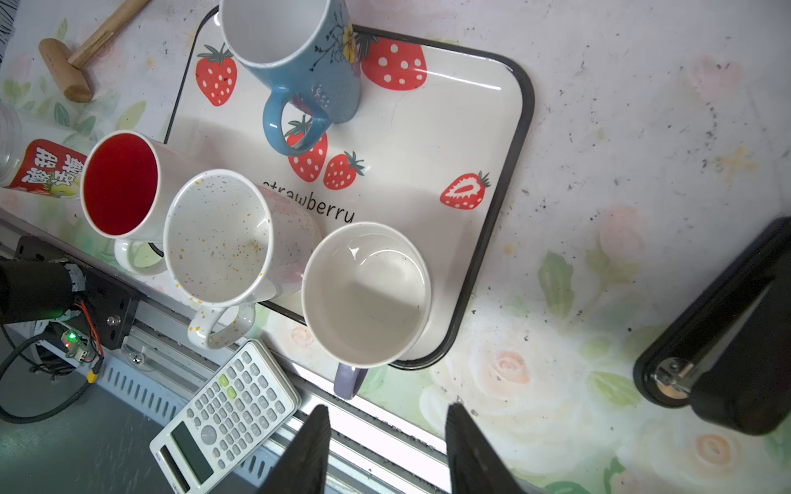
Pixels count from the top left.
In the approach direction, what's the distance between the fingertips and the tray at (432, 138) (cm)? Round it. 22
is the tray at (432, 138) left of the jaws no
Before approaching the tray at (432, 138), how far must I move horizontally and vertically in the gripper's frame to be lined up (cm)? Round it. 5 right, 7 up
